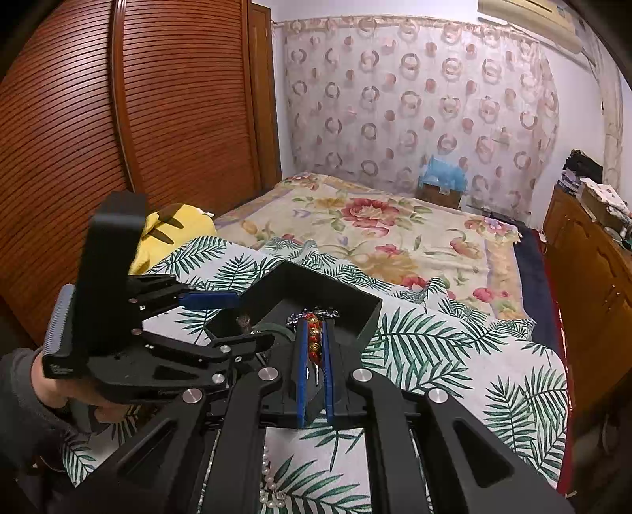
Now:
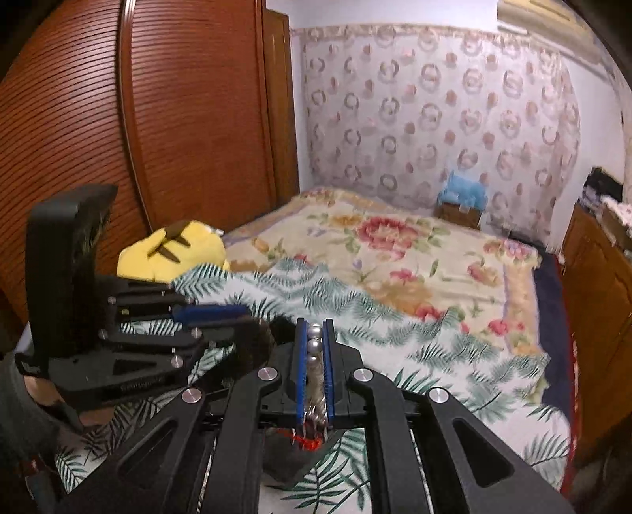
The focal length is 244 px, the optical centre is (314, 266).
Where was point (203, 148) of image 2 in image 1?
[191, 136]
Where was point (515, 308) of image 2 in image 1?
[498, 278]
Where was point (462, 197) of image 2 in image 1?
[442, 180]
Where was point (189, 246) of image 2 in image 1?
[181, 228]
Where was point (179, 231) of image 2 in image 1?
[171, 214]
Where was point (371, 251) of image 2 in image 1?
[356, 229]
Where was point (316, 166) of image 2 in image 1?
[298, 154]
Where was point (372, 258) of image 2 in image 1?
[357, 235]
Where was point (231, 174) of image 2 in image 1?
[218, 162]
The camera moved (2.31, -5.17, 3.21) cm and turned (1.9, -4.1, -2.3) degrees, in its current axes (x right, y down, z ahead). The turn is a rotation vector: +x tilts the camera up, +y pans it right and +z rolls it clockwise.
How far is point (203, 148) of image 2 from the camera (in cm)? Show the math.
Same point in image 1: (191, 136)
Lens distortion: too large to triangulate
Estimated depth ≈ 85.9 cm
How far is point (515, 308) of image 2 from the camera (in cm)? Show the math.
Same point in image 1: (498, 278)
Lens distortion: too large to triangulate
Estimated depth ≈ 62.7 cm
